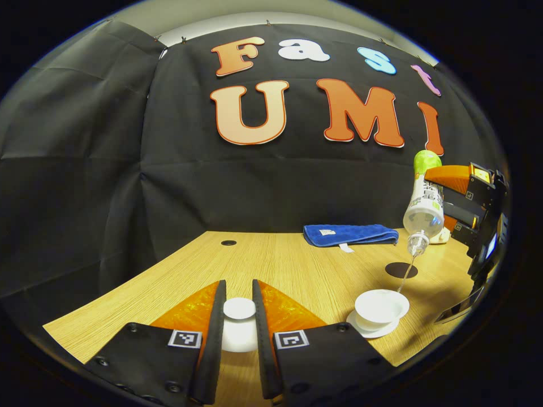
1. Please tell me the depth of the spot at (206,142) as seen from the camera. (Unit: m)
0.613
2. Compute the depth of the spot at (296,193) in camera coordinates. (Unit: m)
0.637
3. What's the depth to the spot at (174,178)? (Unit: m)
0.601
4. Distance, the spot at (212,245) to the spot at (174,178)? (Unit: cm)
32.1
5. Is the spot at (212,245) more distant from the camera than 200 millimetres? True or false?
true
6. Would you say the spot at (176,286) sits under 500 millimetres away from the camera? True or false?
true
